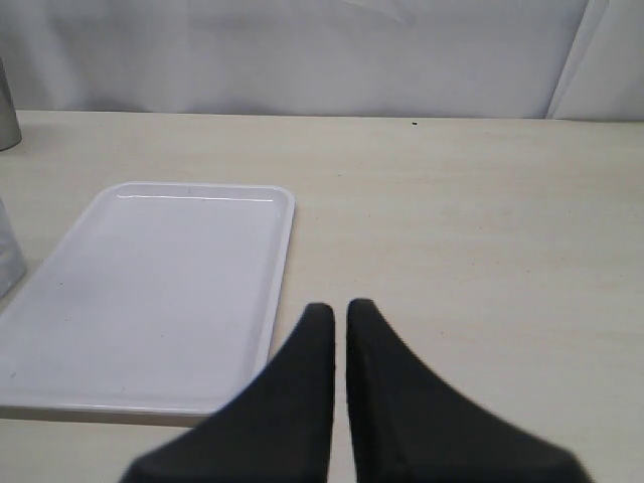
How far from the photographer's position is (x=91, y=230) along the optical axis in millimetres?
445

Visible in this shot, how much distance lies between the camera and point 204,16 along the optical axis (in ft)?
2.031

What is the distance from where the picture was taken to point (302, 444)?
0.192 feet

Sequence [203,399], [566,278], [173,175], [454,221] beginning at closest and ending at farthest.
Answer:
[203,399], [566,278], [454,221], [173,175]

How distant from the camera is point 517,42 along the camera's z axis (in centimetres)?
61.2

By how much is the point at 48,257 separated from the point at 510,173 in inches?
17.88

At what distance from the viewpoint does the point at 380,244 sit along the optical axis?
1.411 ft

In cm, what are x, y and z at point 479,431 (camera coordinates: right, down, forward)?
(2.0, 2.6, 6.2)

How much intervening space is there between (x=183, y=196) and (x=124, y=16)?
0.948ft

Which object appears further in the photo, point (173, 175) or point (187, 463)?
point (173, 175)

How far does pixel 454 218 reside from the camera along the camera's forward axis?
0.463m

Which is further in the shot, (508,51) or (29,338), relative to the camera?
(508,51)

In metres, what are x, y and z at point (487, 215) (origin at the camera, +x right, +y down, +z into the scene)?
(0.157, -0.005, 0.469)

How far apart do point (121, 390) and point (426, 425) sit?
292mm

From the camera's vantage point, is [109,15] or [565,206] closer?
[565,206]

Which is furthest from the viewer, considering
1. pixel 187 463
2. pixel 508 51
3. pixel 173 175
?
pixel 508 51

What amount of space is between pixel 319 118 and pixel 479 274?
347 mm

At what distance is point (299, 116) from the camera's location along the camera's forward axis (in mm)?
669

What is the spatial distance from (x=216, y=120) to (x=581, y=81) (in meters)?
0.465

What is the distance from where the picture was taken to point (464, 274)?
39.8cm

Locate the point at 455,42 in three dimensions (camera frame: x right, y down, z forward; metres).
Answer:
(0.166, -0.220, 0.616)

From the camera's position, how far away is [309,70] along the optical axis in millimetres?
649

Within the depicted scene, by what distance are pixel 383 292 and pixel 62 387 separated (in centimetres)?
22.5
